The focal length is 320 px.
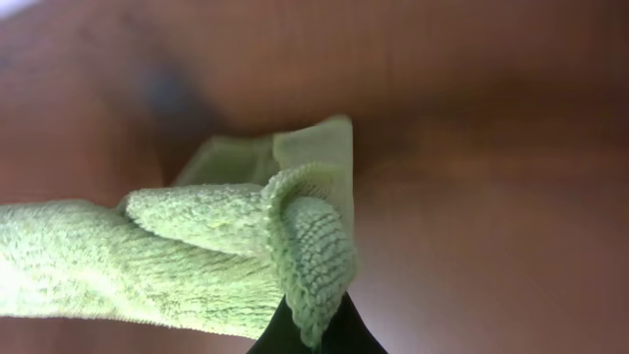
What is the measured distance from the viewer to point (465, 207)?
22.1cm

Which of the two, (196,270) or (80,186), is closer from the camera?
(196,270)

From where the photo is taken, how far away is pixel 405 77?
0.252 metres

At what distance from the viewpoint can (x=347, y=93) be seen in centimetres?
27.0

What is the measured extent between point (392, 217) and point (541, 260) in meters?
0.095

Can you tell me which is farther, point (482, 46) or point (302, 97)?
point (302, 97)

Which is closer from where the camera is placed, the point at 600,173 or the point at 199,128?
the point at 600,173

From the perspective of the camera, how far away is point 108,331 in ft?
1.082

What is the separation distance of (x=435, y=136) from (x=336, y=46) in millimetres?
119

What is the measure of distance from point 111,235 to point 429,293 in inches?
7.74

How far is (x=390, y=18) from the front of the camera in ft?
0.871

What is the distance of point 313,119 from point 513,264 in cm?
18.3

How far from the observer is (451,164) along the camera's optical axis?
228 mm

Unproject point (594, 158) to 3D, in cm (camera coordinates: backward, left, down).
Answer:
(-19.7, -17.6, -1.1)

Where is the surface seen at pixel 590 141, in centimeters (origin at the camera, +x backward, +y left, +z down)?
(-19.9, -17.6, -2.2)

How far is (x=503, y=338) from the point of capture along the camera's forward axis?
0.655 feet

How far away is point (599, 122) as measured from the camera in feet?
0.652

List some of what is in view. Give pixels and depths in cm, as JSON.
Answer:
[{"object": "cloth", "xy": [306, 245], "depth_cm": 9.2}]
